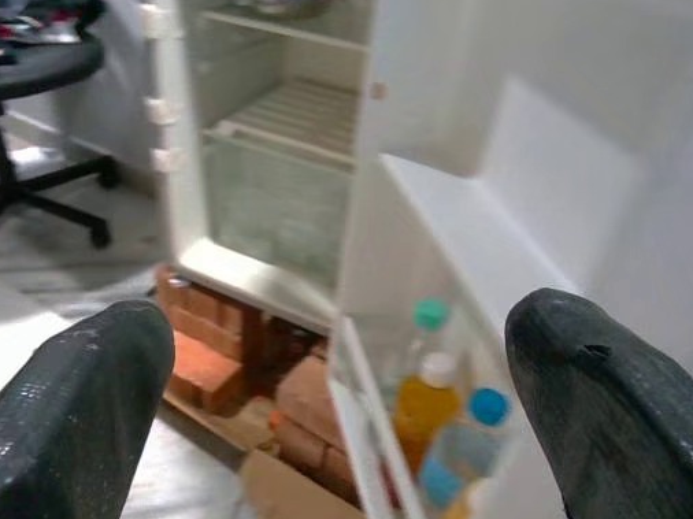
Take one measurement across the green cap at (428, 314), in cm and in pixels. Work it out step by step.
True span ≈ 3.3 cm
Endpoints: (414, 314), (448, 314)
Span in the image = 448 − 414 = 34 px
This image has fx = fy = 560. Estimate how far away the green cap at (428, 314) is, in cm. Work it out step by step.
Depth = focal length × true span / span in the image = 560 × 3.3 / 34 = 54.4 cm
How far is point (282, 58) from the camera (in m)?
0.954
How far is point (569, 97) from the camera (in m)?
0.365
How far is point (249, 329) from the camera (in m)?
0.981
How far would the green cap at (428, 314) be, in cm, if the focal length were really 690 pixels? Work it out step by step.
Depth = focal length × true span / span in the image = 690 × 3.3 / 34 = 67.0 cm
